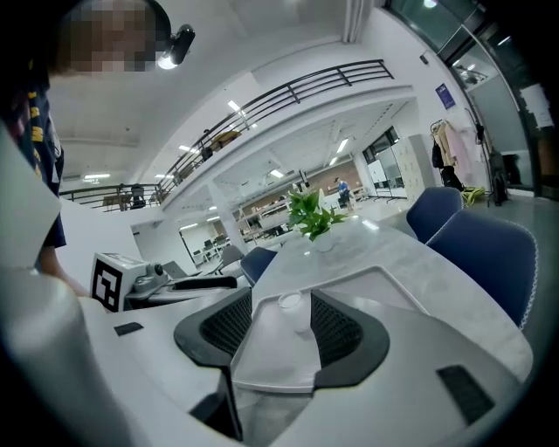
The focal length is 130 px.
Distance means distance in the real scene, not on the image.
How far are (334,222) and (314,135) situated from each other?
356.8 cm

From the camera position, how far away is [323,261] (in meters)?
0.535

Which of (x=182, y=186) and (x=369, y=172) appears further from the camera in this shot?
(x=369, y=172)

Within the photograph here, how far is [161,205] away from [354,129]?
667.0 cm

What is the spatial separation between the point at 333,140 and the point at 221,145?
10.979 feet

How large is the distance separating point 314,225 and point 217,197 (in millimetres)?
2957

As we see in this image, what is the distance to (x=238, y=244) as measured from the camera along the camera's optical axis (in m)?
2.982

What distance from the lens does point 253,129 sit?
7.543 ft

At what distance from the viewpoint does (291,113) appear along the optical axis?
2.088 m

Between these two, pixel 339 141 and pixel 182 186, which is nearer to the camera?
pixel 182 186

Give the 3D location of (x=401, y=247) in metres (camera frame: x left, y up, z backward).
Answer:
(-0.416, -0.078, -0.361)

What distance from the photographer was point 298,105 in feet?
6.668

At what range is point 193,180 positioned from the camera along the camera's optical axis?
2873 millimetres

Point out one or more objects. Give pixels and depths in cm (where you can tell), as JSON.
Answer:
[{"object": "dish", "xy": [384, 284], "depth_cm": 25.3}, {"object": "cup", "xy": [293, 307]}]

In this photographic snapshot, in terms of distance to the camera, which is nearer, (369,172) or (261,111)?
(261,111)

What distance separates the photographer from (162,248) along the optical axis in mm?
3846

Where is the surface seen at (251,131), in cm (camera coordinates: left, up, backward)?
(61.4, 190.5, -231.7)

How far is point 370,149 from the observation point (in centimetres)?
450.3
